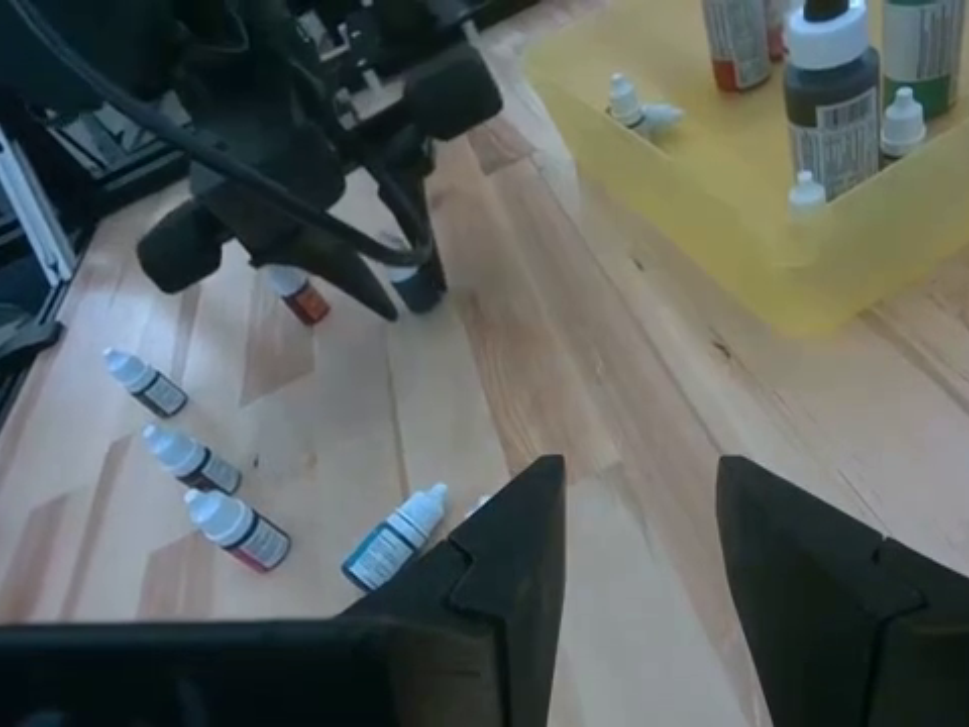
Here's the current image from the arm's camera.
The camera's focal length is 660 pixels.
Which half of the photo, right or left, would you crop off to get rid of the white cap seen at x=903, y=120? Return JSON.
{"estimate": "right"}

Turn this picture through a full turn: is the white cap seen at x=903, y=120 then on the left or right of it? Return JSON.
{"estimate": "right"}

